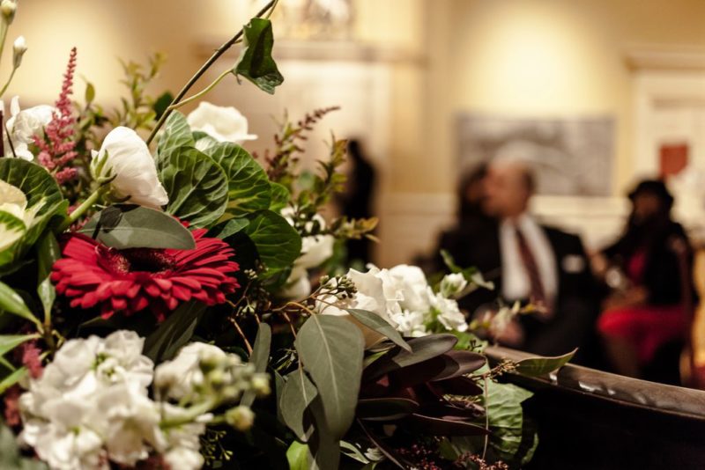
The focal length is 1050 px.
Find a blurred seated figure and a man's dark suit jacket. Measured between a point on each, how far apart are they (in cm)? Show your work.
Blurred seated figure: at (527, 268), depth: about 465.5 cm
Man's dark suit jacket: at (568, 288), depth: about 466.6 cm
Difference across the image: about 20.7 cm
Depth difference = 466.6 - 465.5 = 1.1 cm
Total distance = sqrt(difference across the image^2 + depth difference^2) = sqrt(20.7^2 + 1.1^2) = 20.7 cm
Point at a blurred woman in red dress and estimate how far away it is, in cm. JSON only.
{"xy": [645, 282], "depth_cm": 474.4}
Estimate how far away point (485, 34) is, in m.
7.087
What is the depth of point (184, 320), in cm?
205.1
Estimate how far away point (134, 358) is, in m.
2.015
